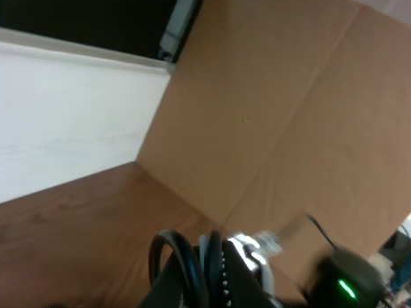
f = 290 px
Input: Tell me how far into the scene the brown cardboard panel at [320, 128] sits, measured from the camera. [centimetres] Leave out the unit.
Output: 81.2
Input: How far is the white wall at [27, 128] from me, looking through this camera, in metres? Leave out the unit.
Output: 0.599
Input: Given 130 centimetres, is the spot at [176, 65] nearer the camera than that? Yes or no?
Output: yes
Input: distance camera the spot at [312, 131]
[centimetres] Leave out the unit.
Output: 82.2
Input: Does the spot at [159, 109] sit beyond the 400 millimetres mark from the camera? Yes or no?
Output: yes
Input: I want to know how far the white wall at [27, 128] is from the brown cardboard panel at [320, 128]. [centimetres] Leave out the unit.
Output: 72.8
